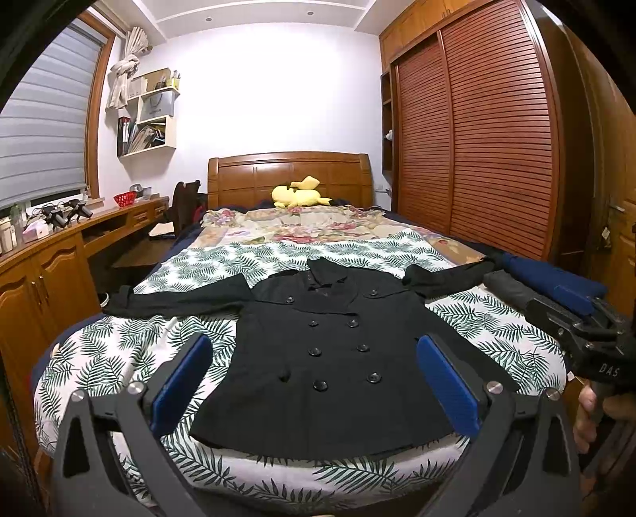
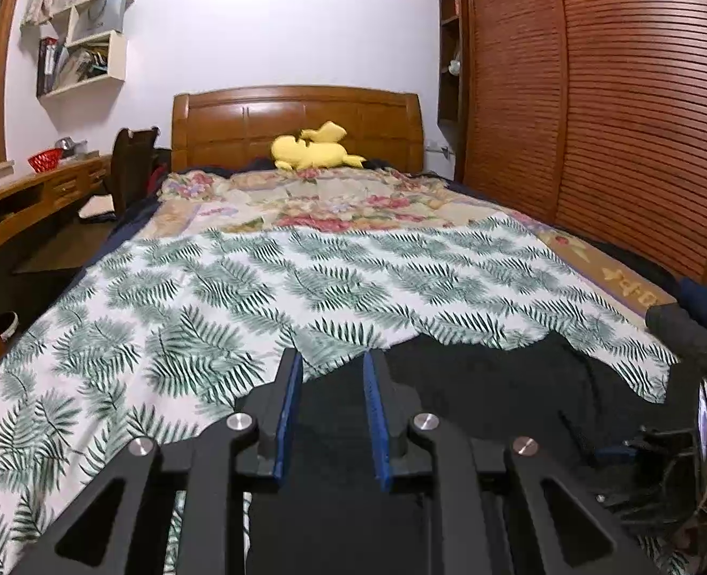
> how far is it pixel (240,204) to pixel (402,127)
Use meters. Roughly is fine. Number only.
1.1
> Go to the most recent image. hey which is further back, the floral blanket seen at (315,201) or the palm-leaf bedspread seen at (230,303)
floral blanket
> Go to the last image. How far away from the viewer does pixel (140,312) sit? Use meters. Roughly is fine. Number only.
0.5
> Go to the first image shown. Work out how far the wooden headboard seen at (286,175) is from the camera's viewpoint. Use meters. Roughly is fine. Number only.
2.0
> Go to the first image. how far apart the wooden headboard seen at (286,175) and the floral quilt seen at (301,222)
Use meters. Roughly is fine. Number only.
0.6
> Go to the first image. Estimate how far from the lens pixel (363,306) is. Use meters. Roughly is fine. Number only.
0.6
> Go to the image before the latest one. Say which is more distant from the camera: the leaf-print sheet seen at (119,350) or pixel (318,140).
pixel (318,140)
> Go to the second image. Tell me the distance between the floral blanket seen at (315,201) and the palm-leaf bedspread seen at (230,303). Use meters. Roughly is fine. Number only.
0.8
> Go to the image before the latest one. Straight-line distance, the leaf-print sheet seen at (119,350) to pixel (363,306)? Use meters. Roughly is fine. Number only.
0.6
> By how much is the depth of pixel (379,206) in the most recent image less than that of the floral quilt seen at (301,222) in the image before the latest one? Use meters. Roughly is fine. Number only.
0.5
